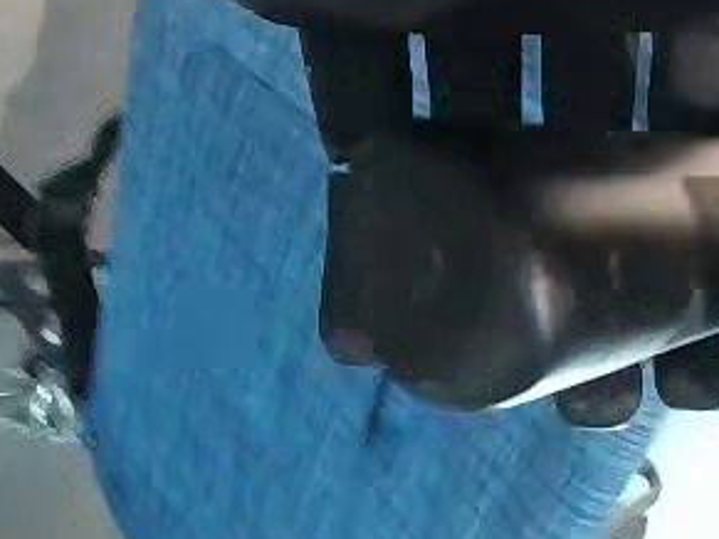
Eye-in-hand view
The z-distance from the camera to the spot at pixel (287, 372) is 13.9 inches.
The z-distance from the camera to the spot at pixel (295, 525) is 14.4 inches.
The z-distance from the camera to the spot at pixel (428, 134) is 3.8 inches.
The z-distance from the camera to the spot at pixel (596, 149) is 3.7 inches.
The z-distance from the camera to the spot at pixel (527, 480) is 9.6 inches.
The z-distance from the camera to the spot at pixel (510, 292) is 3.3 inches.
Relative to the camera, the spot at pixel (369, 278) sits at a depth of 4.1 inches.
